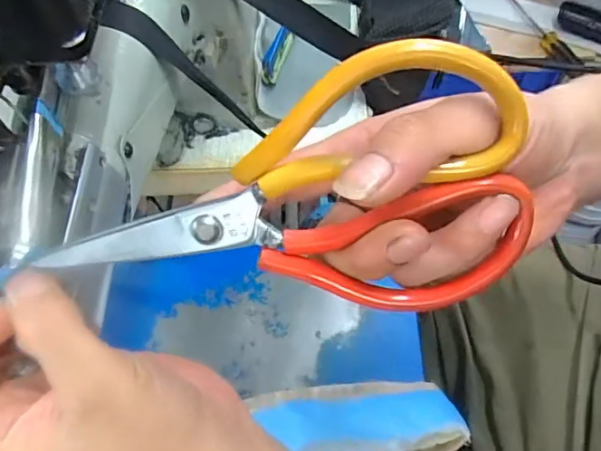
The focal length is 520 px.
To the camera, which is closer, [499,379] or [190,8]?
[190,8]

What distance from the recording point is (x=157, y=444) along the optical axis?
0.630 feet

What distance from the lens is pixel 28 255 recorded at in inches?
8.18

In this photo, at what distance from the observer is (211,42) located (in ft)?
1.30

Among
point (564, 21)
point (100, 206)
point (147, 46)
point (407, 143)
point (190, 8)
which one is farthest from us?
point (564, 21)

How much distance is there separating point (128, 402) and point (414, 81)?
41.0cm

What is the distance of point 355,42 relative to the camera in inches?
16.93

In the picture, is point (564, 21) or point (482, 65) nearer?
point (482, 65)

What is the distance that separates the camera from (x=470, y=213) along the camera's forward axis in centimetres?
19.9

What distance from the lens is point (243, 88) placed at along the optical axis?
440mm

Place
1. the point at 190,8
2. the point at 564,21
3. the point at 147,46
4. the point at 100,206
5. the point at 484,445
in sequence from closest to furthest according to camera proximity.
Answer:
the point at 100,206
the point at 147,46
the point at 190,8
the point at 484,445
the point at 564,21

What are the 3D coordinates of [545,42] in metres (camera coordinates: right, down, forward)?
(0.395, -0.296, 0.838)

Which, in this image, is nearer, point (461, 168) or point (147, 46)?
point (461, 168)

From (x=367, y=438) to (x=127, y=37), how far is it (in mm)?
298

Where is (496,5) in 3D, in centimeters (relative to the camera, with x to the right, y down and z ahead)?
(34.1, -38.2, 90.4)

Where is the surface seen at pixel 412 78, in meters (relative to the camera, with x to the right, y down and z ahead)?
(0.107, -0.141, 0.499)

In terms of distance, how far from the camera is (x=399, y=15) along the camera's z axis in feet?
1.50

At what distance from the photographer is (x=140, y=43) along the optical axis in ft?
1.02

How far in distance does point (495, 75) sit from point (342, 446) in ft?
0.87

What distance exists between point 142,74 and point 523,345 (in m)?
0.42

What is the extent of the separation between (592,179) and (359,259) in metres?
0.13

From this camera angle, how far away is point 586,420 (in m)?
0.45

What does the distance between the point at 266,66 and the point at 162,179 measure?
140 mm
